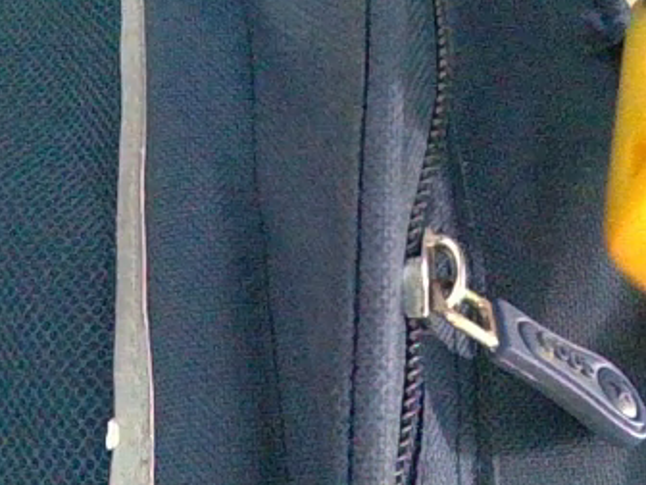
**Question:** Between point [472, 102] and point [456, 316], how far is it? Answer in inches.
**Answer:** 2.2 in

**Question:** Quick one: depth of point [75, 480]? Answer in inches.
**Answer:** 4.6 in

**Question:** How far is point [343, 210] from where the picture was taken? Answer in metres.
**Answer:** 0.095 m

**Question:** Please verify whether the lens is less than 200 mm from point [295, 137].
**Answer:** Yes

